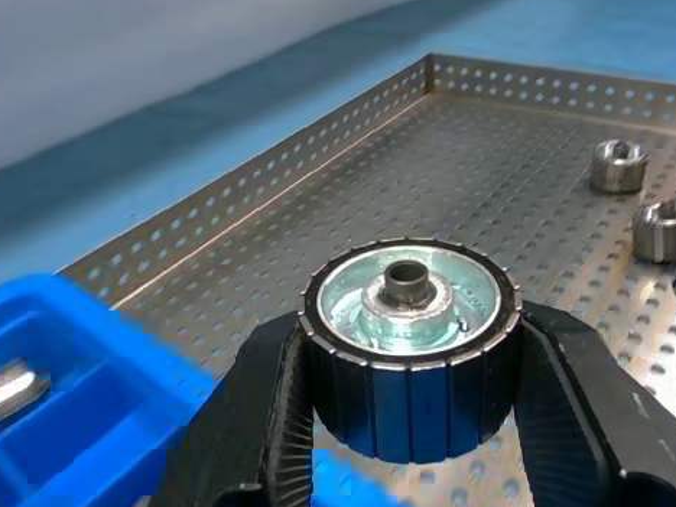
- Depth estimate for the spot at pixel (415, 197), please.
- 394 millimeters
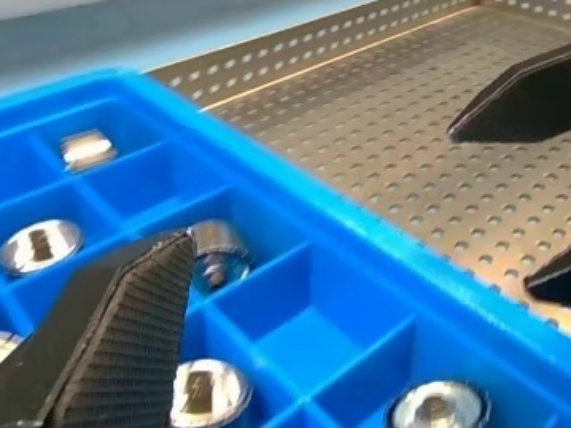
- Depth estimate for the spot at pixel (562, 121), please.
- 182 millimeters
